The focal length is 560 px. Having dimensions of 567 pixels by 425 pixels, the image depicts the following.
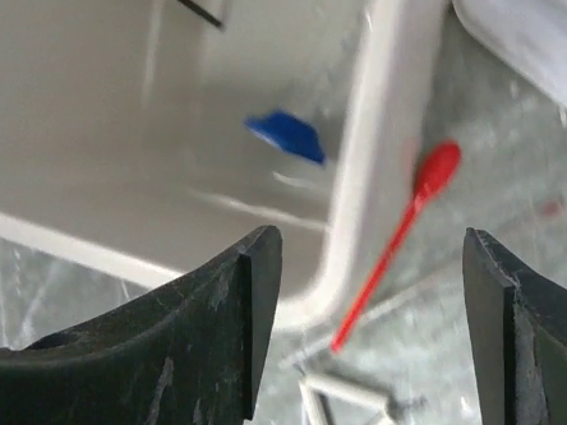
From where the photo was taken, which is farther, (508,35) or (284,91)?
(284,91)

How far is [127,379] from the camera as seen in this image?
71 millimetres

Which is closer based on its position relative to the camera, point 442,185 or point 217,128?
point 442,185

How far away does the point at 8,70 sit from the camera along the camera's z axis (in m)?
0.30

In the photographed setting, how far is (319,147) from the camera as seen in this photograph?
13.97 inches

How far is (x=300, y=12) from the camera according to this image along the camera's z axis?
1.156 feet

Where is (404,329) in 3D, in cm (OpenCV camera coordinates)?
(7.5, 7.3, 34.2)

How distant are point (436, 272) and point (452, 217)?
0.04 m

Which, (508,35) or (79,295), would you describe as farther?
(79,295)

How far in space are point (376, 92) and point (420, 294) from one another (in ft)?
0.60

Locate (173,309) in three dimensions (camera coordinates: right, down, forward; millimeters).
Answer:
(-17, 16, 97)

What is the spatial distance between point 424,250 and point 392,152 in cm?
10.9

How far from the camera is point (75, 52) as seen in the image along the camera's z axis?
324mm

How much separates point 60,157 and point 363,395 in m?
0.23

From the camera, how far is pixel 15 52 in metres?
0.30

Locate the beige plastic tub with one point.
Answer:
(385,60)

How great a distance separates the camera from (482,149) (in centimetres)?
30.6

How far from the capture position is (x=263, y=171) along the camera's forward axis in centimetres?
37.9

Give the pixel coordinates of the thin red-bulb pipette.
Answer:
(393,245)
